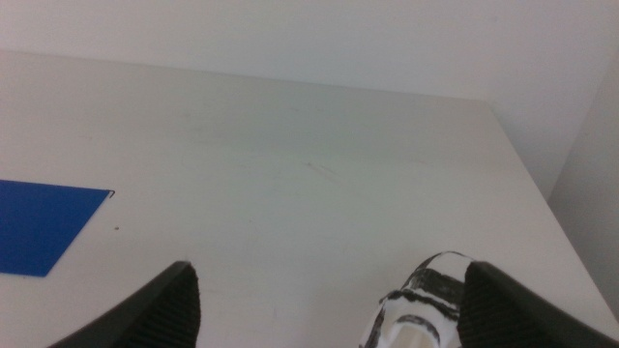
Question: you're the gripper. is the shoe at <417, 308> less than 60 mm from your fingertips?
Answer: No

